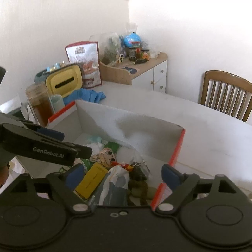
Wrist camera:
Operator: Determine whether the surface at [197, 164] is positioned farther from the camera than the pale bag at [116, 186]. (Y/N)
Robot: Y
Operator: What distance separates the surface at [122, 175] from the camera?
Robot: Approx. 0.239 m
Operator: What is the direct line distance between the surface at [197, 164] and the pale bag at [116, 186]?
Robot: Approx. 0.206 m
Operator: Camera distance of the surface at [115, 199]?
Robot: Approx. 0.212 m
